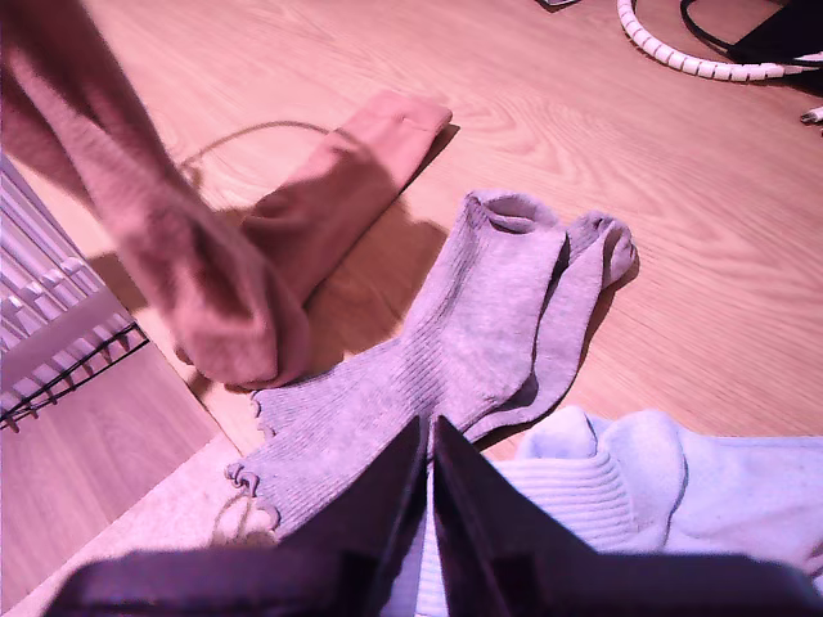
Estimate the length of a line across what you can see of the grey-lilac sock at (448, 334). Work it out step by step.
Physical span ≈ 21.5 cm
Opposite edges: (264, 508), (561, 229)
Span in pixels = √((561 - 264)² + (508 - 229)²) = 407 px
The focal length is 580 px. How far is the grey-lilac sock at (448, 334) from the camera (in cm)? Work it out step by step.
Depth = focal length × physical span / span in pixels = 580 × 21.5 / 407 = 30.6 cm
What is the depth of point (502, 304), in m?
0.319
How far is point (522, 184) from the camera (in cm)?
39.7
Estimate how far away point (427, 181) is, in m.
0.410
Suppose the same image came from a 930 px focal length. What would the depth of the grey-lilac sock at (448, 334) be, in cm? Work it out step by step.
Depth = focal length × physical span / span in pixels = 930 × 21.5 / 407 = 49.1 cm
